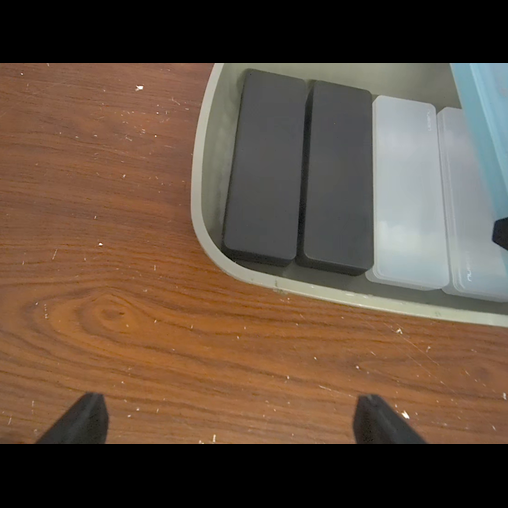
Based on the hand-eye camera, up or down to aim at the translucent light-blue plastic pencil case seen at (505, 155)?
Up.
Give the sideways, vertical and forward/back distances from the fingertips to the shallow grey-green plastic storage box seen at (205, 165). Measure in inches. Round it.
1 inch left / 0 inches up / 8 inches forward.
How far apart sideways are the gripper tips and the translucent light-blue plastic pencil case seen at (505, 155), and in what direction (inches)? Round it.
8 inches right.
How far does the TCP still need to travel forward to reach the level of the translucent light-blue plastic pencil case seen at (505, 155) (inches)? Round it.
6 inches.
